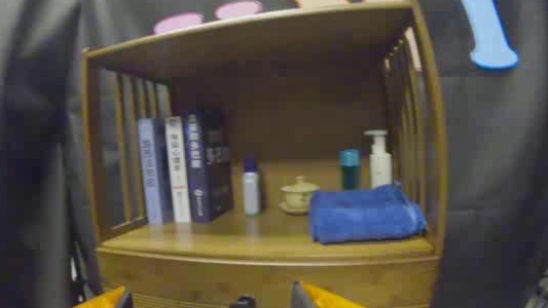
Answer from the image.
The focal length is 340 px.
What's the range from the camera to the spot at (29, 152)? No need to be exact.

Around 68 cm.

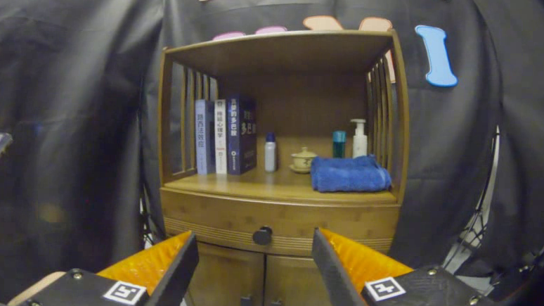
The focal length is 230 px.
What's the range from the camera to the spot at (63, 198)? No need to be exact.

Around 47 cm.

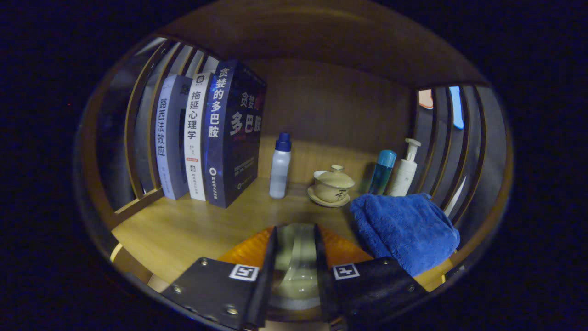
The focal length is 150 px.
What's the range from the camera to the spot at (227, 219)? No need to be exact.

Around 19 cm.

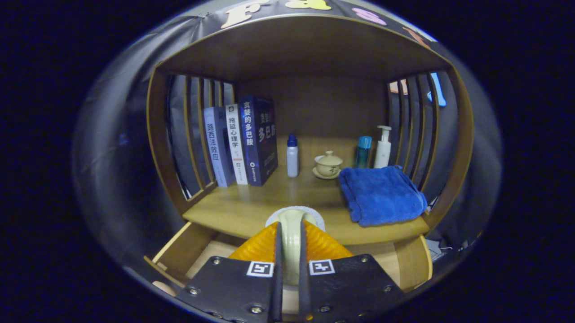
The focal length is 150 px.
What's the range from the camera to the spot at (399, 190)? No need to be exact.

Around 24 cm.

